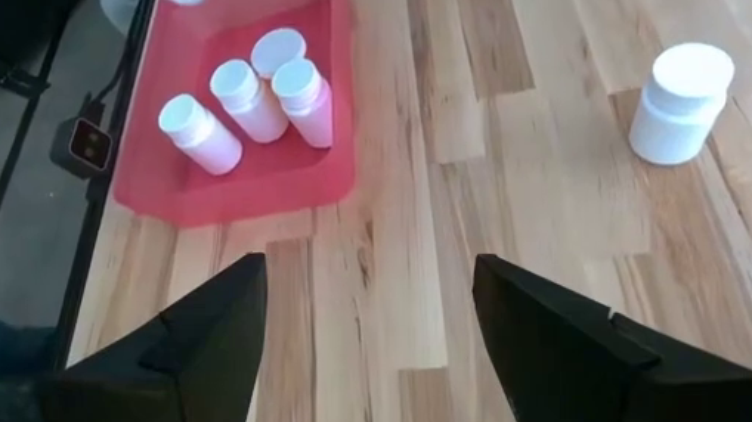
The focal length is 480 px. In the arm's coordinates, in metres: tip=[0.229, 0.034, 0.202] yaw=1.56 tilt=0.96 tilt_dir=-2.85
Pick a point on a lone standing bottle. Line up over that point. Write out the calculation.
Lone standing bottle: pixel (681, 99)
Spot straight below the gripper: (490, 393)
Error right in the image ≈ 0.127 m
Error up in the image ≈ 0.129 m
Image right, in the arm's axes = (cos(yaw), sin(yaw)) = (cos(1.56), sin(1.56)) = (0.011, 1.000)
Image up, in the arm's axes = (-sin(yaw), cos(yaw)) = (-1.000, 0.011)
Move = error right × image right + error up × image up = 0.127 × (0.011, 1.000) + 0.129 × (-1.000, 0.011) = (-0.128, 0.128) m
New position = tip + move = (0.229, 0.034) + (-0.128, 0.128) = (0.101, 0.162) m
Distance to move = √((-0.128)² + 0.128²) = 0.181 m
Lined up to begin with (within 0.02 m)? 0.181 ≥ 0.02, so no
